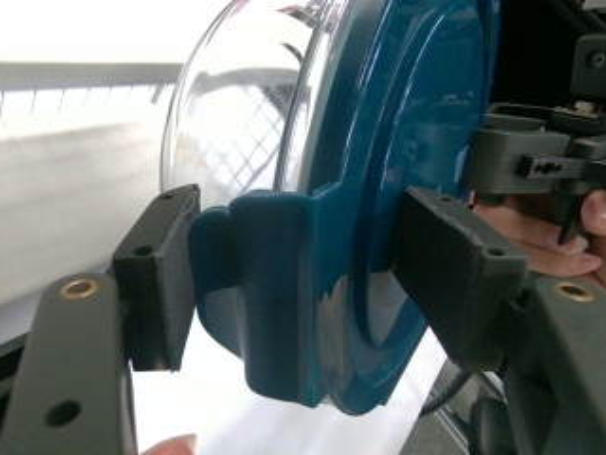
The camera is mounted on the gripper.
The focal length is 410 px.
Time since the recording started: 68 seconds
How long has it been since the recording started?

68 seconds.

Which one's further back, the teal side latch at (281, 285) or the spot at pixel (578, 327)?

The teal side latch at (281, 285)

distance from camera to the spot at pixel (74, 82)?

16.0 inches

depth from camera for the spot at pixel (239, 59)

5.3 inches

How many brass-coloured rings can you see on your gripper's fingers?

Two.

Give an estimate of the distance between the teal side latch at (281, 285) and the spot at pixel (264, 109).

2.1 inches

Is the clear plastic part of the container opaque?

No, it's see-through.

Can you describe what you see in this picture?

A teal and clear plastic container with a side latch is held between two dark gripper jaws, with part of another gripper and a person's fingers visible at the right.

